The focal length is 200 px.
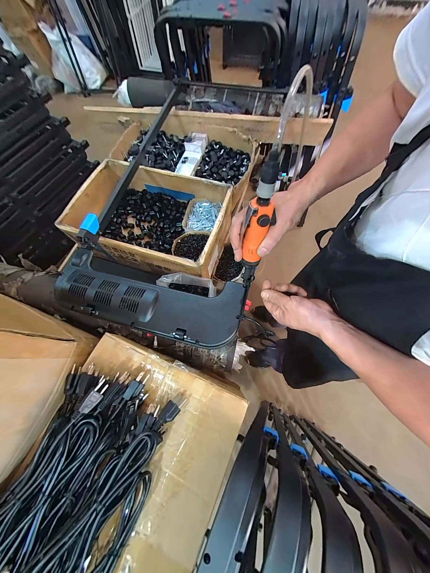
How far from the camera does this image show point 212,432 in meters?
0.368

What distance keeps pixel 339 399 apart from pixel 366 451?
0.248 metres

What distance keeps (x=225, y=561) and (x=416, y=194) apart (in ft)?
1.510

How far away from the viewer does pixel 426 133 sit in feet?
0.703

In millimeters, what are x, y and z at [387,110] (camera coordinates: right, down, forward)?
(282, -286, 322)

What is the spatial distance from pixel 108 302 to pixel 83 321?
0.154 metres

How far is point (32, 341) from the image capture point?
321 mm

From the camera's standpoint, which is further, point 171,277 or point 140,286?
point 171,277

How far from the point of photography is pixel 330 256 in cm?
35.9

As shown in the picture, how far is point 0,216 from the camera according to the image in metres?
1.092

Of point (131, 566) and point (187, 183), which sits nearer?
point (131, 566)

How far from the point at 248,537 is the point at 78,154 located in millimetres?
1848

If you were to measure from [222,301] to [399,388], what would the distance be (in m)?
0.336

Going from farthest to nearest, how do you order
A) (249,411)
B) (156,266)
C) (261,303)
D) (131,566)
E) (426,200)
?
(261,303) → (249,411) → (156,266) → (131,566) → (426,200)

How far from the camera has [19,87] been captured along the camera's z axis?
1028 mm

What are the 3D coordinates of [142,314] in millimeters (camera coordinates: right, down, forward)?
(-173, 67, 472)

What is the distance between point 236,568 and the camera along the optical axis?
22.3cm

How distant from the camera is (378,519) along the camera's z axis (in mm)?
301

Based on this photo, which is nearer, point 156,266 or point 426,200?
point 426,200

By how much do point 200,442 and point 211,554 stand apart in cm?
13.8

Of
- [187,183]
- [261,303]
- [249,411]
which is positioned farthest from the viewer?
[261,303]

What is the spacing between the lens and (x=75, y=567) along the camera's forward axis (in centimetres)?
29.4

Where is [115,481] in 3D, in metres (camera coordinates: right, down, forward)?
(-0.158, 0.309, 0.313)
